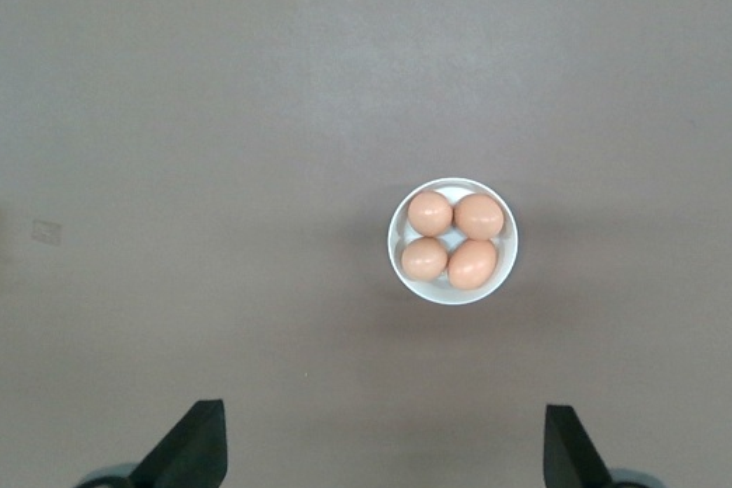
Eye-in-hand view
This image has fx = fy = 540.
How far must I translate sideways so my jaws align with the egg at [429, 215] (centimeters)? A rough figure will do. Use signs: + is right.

2

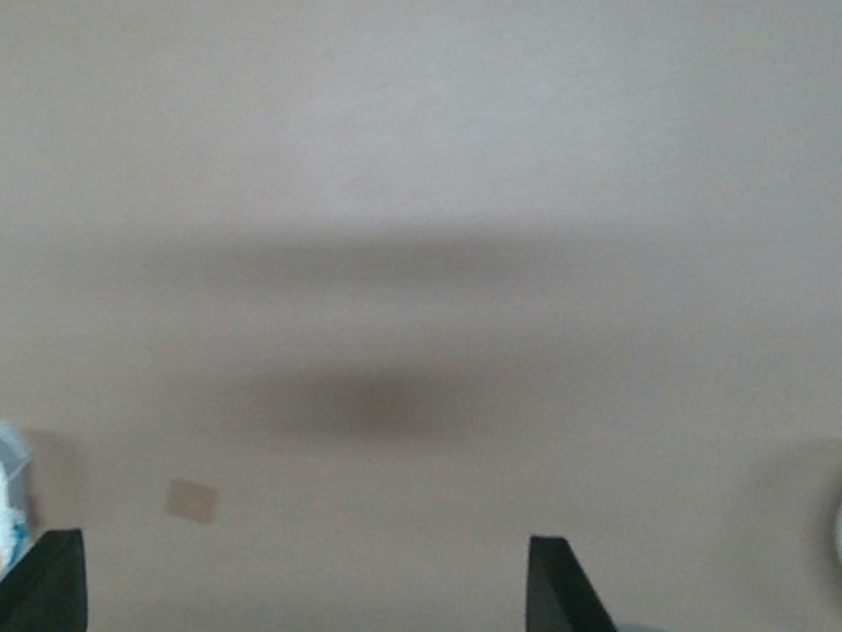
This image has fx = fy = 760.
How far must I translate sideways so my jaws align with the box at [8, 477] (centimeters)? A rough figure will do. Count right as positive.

-19

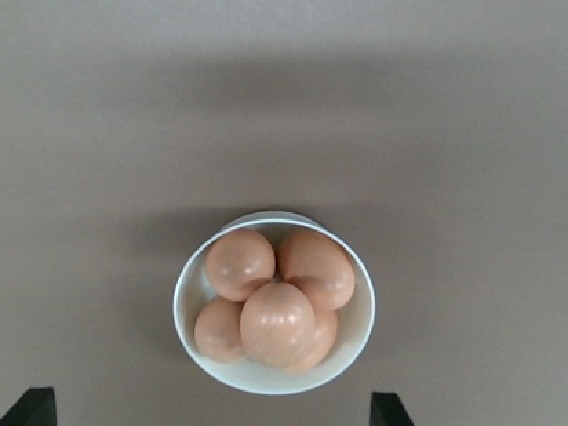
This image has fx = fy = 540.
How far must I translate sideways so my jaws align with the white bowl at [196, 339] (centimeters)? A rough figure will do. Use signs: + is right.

-2

